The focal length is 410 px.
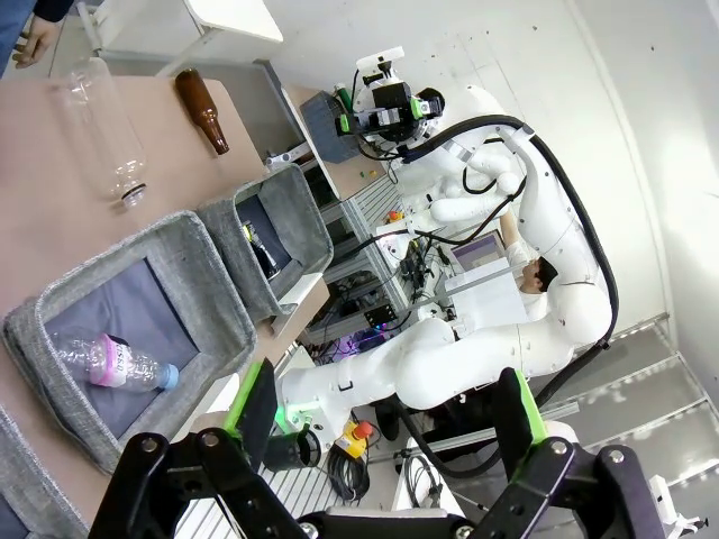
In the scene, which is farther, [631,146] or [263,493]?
[631,146]

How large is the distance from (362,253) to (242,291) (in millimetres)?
1329

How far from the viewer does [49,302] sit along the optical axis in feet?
1.135

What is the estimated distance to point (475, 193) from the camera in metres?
2.150

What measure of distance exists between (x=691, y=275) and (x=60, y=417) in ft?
10.755

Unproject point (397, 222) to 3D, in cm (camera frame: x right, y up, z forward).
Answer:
(19.3, 27.1, 209.1)

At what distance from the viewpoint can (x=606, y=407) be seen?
2.348 metres

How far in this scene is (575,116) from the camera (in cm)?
290.7

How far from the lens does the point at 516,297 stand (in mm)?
1920

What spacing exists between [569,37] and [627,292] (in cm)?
225.4

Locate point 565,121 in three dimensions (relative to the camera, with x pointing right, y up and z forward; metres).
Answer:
(1.724, 1.287, 2.953)

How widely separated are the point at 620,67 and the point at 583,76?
37.2 cm

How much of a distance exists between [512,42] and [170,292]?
3.431 metres

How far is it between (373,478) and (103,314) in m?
0.923

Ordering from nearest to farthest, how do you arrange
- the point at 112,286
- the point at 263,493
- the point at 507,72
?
1. the point at 263,493
2. the point at 112,286
3. the point at 507,72

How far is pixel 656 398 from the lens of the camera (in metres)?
2.139

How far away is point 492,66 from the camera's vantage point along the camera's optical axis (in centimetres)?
299.9

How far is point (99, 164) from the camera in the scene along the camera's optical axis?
0.500m

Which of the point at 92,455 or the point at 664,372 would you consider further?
the point at 664,372

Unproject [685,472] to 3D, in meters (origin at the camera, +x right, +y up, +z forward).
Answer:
(1.856, -1.121, 1.577)

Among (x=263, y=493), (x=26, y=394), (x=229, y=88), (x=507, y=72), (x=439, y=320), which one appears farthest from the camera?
(x=507, y=72)

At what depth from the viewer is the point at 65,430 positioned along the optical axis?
0.328 m

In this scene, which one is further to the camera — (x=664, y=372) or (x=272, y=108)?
(x=272, y=108)
